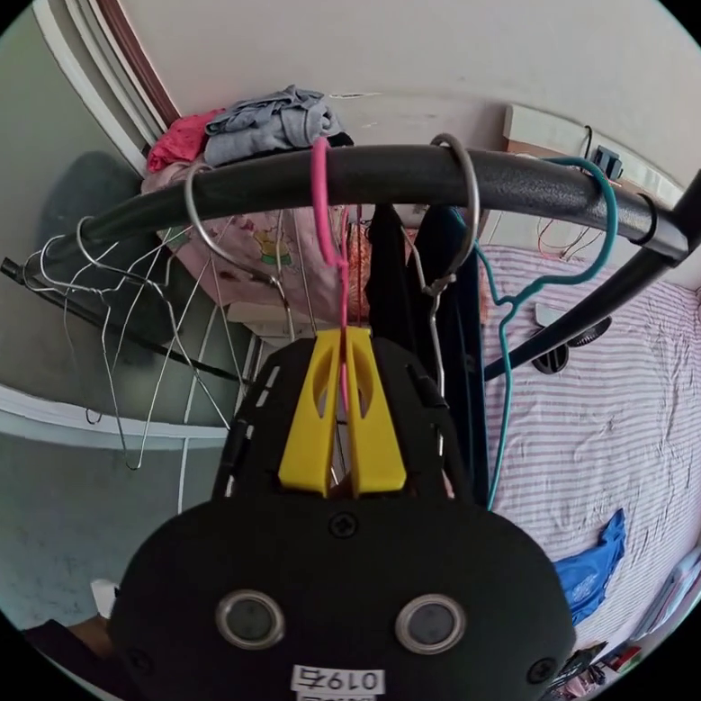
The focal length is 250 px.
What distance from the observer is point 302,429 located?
7.3cm

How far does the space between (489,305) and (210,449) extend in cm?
146.2

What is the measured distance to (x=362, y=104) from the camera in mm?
584

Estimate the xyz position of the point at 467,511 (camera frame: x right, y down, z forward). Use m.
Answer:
(0.027, 0.038, 0.049)

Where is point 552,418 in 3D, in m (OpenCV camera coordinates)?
(0.736, 0.263, 0.734)

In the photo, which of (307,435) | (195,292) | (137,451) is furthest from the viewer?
(195,292)

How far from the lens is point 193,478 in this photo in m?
1.031

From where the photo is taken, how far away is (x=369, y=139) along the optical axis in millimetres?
706

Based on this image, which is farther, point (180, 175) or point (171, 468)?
point (171, 468)

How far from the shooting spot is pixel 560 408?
0.738 metres

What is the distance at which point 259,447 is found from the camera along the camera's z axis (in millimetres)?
67

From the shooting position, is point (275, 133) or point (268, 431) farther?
point (275, 133)

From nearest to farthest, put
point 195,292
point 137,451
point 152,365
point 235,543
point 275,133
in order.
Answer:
point 235,543
point 275,133
point 137,451
point 152,365
point 195,292

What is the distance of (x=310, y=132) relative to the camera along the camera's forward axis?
0.453 metres

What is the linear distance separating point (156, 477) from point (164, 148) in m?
1.179

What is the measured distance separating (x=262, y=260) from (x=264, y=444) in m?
0.807

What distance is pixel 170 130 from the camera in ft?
1.286

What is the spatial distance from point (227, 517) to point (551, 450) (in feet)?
3.430

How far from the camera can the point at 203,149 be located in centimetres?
47.5

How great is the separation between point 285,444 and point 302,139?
2.190 ft

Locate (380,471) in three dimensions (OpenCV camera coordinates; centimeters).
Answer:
(0.8, 3.2, 6.4)

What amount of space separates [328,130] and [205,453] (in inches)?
56.24

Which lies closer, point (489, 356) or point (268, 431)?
point (268, 431)
